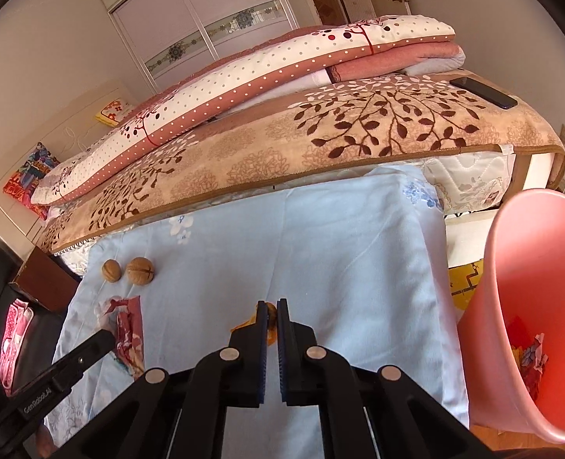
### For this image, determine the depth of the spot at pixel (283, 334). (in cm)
8.9

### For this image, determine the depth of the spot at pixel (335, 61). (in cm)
42.8

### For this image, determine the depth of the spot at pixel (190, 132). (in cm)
57.9

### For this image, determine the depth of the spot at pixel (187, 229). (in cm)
29.3

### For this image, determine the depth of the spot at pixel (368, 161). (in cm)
32.9

